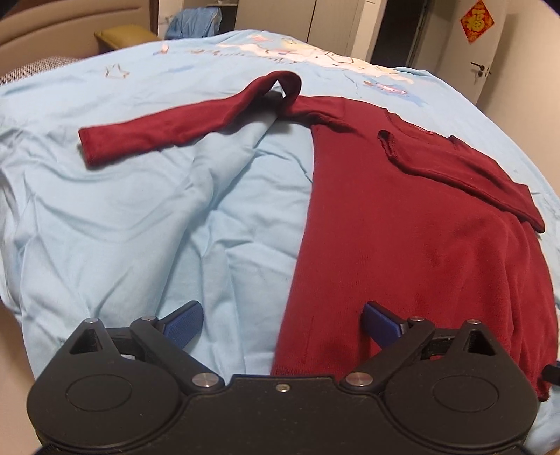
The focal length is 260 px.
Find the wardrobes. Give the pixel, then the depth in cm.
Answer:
(335, 21), 203.6 cm

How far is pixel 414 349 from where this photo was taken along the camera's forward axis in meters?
0.074

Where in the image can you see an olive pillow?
[122,36]

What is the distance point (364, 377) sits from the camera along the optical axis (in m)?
0.061

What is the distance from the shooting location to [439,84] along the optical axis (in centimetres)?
109.4

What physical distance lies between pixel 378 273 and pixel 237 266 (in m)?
0.102

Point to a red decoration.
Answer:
(476, 21)

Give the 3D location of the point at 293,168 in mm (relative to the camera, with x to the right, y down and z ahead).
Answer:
(7, -80, 276)

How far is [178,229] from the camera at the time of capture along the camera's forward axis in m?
0.169

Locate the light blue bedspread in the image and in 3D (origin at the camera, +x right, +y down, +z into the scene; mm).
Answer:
[122,217], at (-128, -20, 176)

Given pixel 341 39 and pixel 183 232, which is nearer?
pixel 183 232

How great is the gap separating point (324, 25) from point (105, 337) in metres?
3.156

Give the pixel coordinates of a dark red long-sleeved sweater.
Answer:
(402, 224)

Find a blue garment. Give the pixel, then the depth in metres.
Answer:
(192, 26), 1.817 metres

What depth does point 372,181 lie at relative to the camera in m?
0.278

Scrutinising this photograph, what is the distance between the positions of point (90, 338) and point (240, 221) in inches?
5.92

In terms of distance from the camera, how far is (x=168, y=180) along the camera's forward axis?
0.214 m

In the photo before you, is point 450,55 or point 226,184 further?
point 450,55

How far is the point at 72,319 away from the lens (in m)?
0.108

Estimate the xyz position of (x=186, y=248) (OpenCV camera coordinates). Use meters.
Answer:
(-0.070, 0.004, 0.177)

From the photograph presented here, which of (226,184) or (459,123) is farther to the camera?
(459,123)

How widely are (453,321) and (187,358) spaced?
0.186 metres

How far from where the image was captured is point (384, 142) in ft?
1.187
